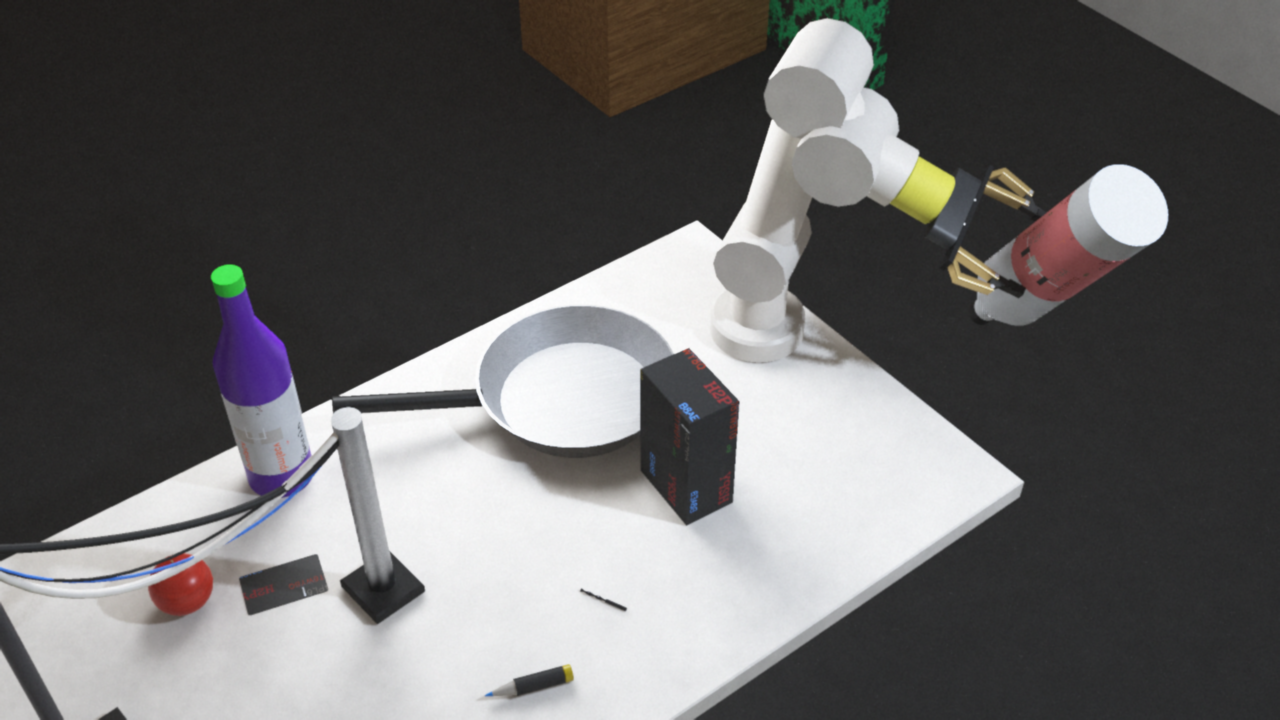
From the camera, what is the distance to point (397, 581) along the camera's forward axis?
148.9cm

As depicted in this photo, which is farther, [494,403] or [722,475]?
[494,403]

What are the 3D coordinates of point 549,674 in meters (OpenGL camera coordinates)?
(-0.090, -0.314, -1.404)

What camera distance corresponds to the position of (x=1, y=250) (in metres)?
3.203

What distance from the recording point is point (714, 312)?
69.21 inches

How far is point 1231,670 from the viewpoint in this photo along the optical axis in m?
2.398

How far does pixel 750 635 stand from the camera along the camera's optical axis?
4.779 ft

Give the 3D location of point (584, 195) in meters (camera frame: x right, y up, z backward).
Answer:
(-0.132, 0.390, -3.340)

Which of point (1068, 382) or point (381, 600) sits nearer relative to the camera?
point (381, 600)

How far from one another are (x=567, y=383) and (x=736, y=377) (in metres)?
0.207

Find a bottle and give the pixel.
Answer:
(1074, 245)

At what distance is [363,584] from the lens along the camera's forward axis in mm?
1486

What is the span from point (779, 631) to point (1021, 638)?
1131 millimetres

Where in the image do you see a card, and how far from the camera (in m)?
(283, 584), 1.504 m

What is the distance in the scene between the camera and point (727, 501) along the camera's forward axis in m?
1.575

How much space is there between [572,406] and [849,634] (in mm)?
982

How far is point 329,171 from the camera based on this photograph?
3.411 meters

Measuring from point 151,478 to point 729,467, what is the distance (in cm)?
157.5

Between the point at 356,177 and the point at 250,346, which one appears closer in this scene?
the point at 250,346
